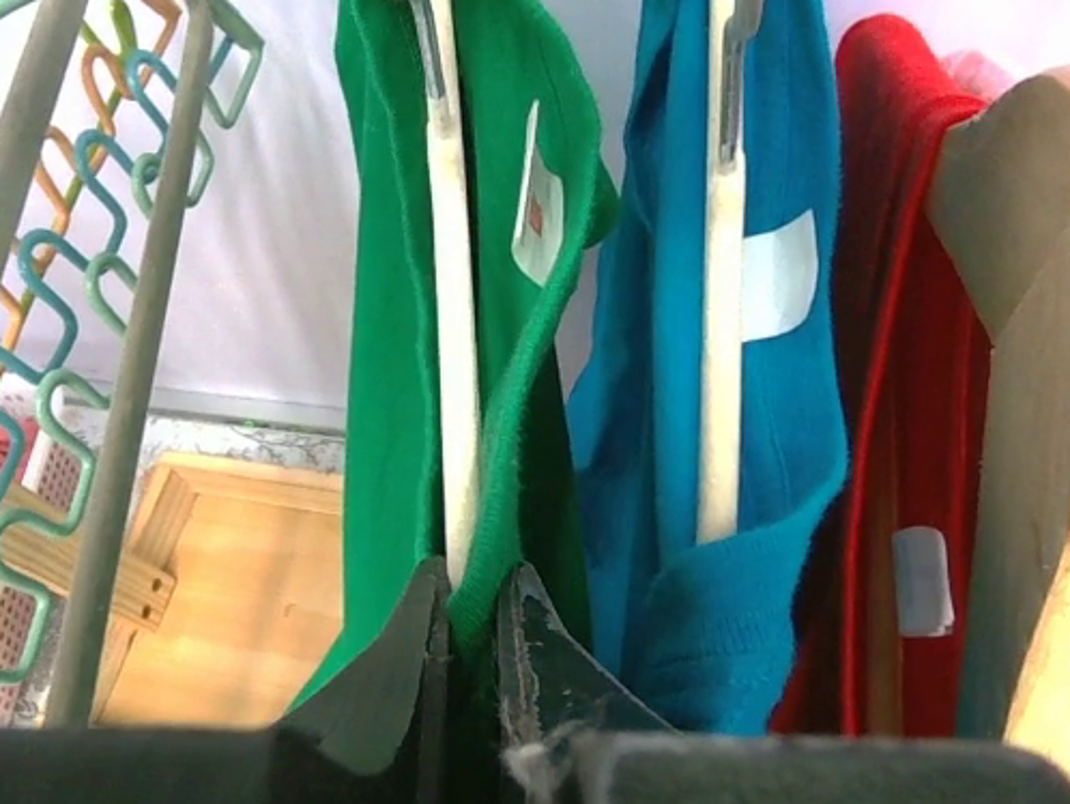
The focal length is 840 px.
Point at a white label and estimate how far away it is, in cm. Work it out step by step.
Position in the image: (920, 549)
Endpoints: (919, 527), (926, 634)
Apparent size = sqrt((926 - 919)^2 + (634 - 527)^2) = 107 px
Actual size ≈ 2.7 cm
Distance from the camera = focal length * actual size / apparent size = 840 * 2.7 / 107 = 21.2 cm
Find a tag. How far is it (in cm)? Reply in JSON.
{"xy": [540, 231], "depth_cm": 15.9}
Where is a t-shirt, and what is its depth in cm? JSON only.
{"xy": [912, 338], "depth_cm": 21.6}
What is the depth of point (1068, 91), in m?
0.126
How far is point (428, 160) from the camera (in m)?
0.158
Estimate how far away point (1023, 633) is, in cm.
13.3
